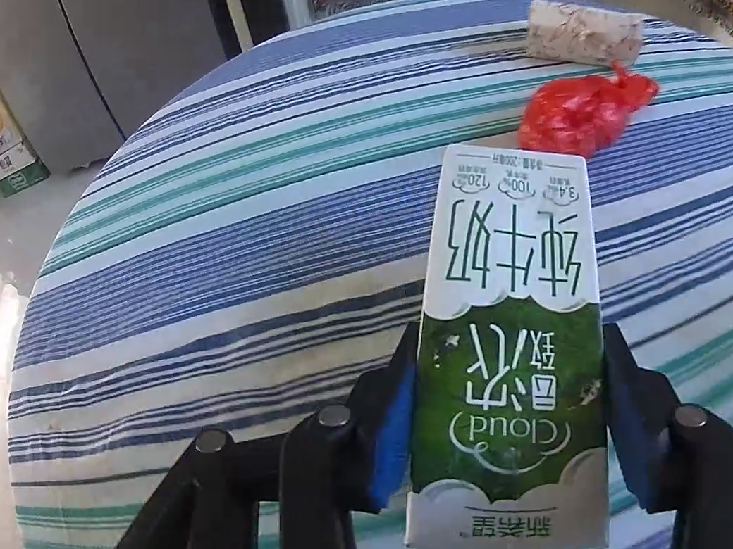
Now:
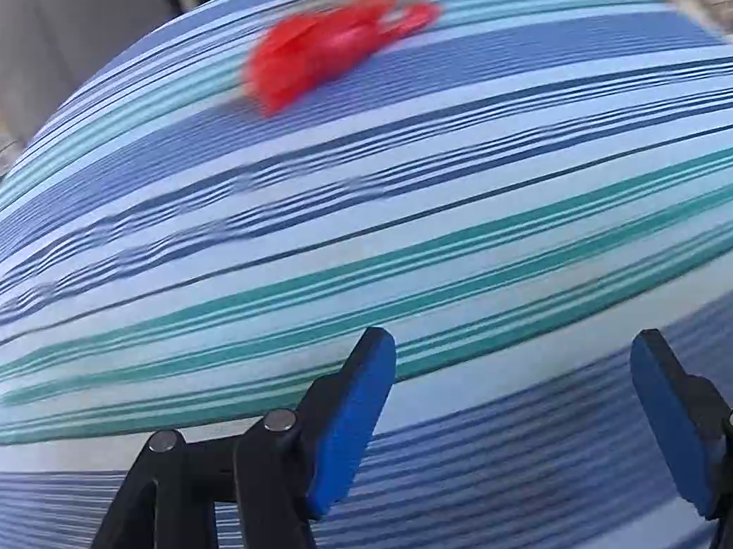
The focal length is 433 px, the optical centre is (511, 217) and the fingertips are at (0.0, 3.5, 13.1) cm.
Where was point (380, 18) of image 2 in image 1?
[626, 94]
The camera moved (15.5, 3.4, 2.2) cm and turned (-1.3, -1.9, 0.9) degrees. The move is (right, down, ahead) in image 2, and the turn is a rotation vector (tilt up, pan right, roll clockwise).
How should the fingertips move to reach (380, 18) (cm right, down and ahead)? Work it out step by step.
Same point in image 1: (626, 94)
Lens distortion: too large to triangulate
Estimated depth ≈ 22.9 cm
Right of the camera ≈ -7.7 cm
Down from the camera ≈ -11.8 cm
Offset = (right, down, depth) − fingertips = (-7.7, -11.8, 22.9) − (0.0, 3.5, 13.1) = (-7.7, -15.3, 9.8) cm
Between the fingers? no
